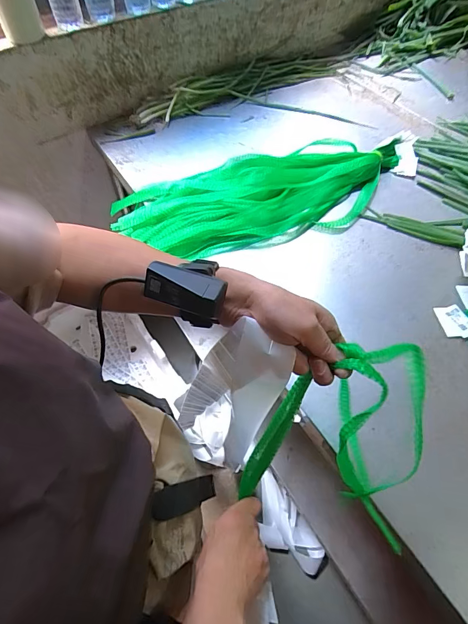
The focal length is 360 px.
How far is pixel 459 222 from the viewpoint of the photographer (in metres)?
0.775

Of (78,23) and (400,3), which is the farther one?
(400,3)

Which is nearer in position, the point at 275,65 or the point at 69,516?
the point at 69,516

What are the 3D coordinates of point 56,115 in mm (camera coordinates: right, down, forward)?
(-485, -534, 944)

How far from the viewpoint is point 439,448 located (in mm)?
539

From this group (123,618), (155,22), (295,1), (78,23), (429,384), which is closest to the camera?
(123,618)

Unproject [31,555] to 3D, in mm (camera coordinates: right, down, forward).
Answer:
(-104, 124, 183)

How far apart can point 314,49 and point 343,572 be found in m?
1.623

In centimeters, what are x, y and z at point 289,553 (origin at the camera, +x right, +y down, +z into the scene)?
(17.0, 75.0, 115.2)

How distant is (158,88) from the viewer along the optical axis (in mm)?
1058

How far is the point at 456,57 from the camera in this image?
1234 millimetres

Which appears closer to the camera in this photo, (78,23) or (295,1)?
(78,23)

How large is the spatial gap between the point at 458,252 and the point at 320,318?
545 mm

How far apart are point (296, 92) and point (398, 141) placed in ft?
1.429

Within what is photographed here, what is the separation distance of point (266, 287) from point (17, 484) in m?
0.227

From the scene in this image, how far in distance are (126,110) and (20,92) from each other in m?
0.281

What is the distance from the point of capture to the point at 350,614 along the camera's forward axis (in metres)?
1.044

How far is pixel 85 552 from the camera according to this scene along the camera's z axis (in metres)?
0.218

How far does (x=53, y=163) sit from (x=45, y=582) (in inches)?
42.60

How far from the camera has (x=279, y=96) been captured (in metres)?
1.115

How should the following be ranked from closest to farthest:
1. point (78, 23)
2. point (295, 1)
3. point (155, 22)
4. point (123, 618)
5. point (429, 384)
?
point (123, 618) < point (429, 384) < point (78, 23) < point (155, 22) < point (295, 1)

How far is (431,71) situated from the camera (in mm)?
1247

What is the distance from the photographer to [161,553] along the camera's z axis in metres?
0.356
